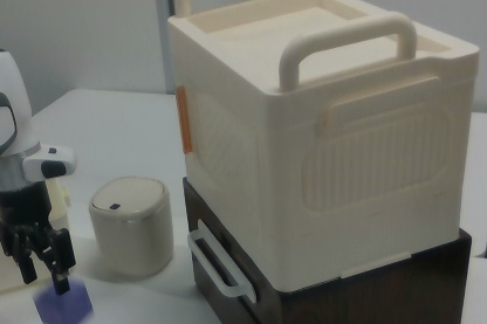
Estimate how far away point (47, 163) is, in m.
0.95
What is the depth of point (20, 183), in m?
0.95
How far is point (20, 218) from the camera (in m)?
0.97
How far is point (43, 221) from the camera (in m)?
0.99
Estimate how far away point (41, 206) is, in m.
0.98
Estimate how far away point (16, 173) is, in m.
0.94
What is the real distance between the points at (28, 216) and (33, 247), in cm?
5.2
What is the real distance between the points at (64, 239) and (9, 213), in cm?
8.3
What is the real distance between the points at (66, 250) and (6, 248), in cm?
12.9
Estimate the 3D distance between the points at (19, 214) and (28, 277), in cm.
14.4
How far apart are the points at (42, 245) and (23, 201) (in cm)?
7.3
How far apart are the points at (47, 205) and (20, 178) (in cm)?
6.6
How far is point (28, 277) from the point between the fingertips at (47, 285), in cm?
3.8
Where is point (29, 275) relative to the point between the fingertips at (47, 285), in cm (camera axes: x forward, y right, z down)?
1.9, -3.0, -1.5
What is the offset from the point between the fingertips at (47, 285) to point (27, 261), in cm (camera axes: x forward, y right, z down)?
1.1, -3.2, -3.7
